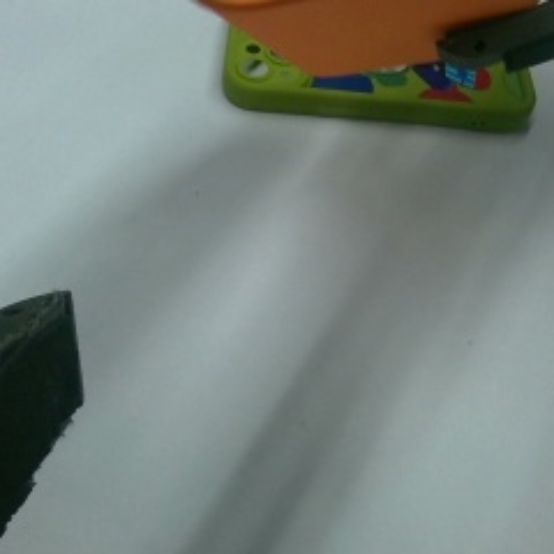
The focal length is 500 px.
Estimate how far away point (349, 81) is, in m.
0.236
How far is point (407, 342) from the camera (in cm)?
19.2
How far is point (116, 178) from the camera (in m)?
0.218
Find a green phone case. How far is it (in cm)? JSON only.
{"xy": [388, 98], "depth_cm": 23.4}
